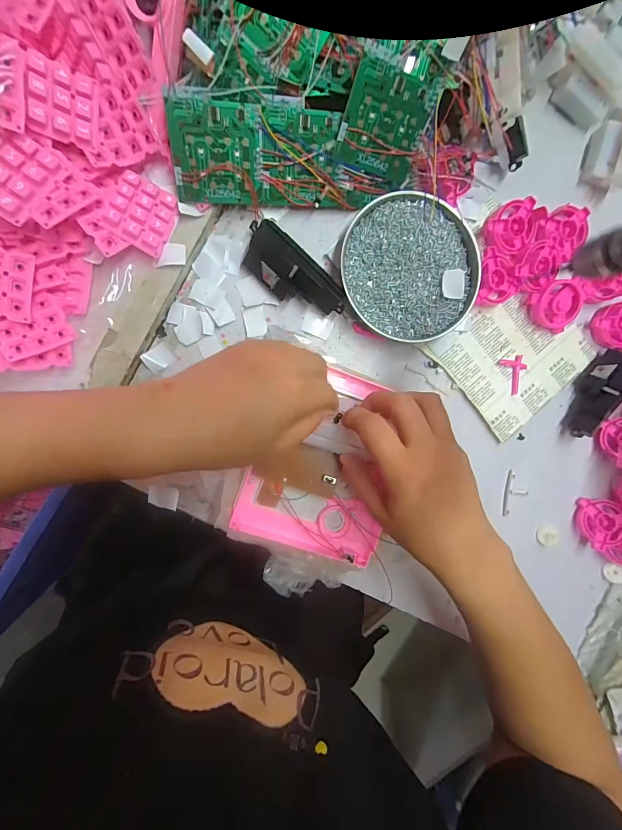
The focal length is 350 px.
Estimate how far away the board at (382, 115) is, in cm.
29.4
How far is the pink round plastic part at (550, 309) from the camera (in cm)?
36.2
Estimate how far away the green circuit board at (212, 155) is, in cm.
28.7
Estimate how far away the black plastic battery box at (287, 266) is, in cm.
32.1
